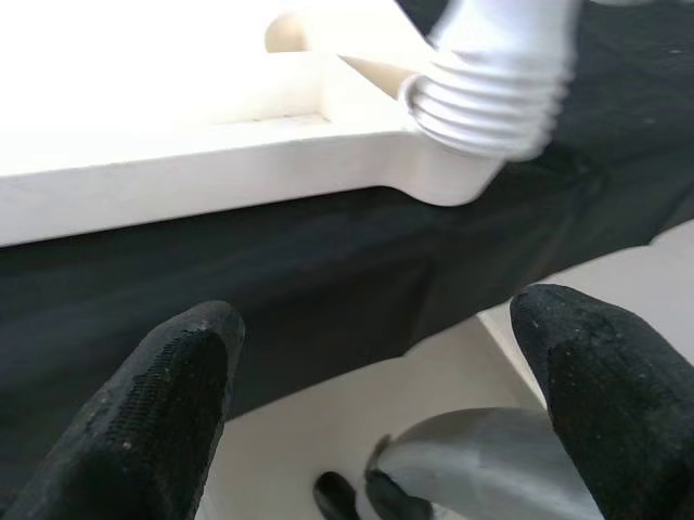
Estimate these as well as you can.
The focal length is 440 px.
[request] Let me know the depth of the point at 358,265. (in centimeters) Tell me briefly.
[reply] The point at 358,265 sits 22 cm from the camera.
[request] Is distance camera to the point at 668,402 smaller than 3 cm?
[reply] no
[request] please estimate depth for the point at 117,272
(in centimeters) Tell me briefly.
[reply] From the lens, the point at 117,272 is about 18 cm away.
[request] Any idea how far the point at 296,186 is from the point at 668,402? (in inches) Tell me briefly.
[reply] The straight-line distance between the point at 296,186 and the point at 668,402 is 7 in.
